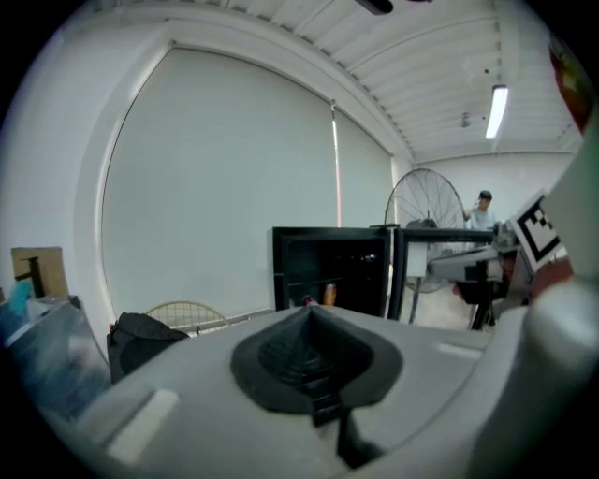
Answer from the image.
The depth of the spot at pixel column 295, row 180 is one thousand forty-eight millimetres.
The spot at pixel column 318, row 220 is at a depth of one thousand two hundred one millimetres.
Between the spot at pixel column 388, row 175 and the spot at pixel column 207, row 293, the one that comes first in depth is the spot at pixel column 207, row 293.
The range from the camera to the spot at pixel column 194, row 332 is six hundred fifty-three millimetres.
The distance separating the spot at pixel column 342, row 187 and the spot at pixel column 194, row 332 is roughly one thousand six hundred ninety-four millimetres.
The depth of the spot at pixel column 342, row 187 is one thousand three hundred fifty-nine millimetres.
